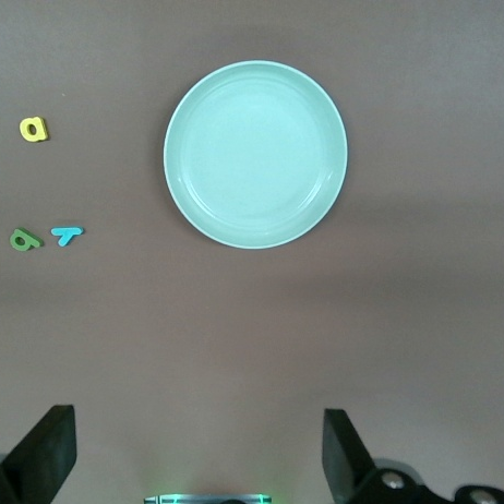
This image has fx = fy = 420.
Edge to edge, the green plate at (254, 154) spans 19.8 centimetres.
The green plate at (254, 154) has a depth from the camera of 47.3 centimetres.
